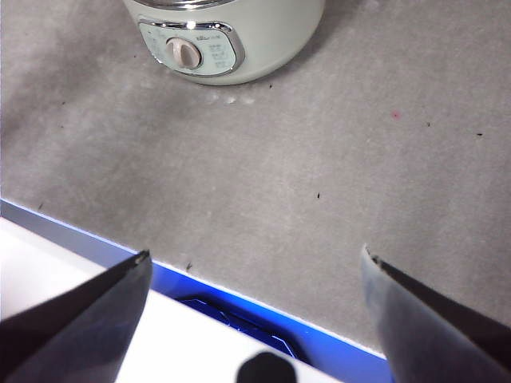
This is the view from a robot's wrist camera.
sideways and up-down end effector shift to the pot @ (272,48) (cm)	right by 1.2; up by 7.4
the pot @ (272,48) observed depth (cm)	41.0
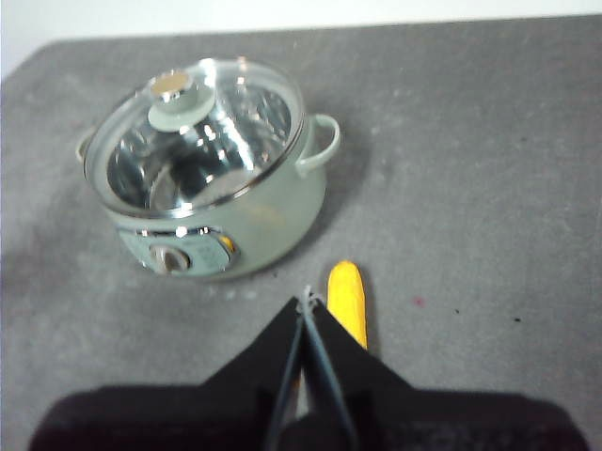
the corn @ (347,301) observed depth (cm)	40.9
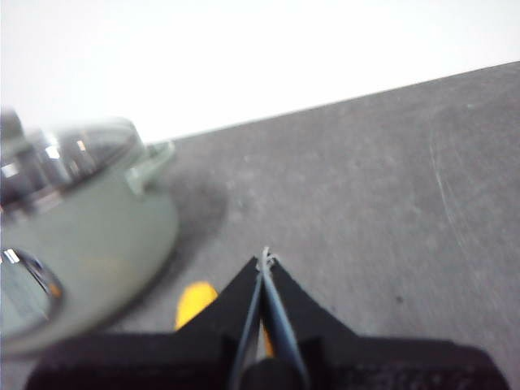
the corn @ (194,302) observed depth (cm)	30.5
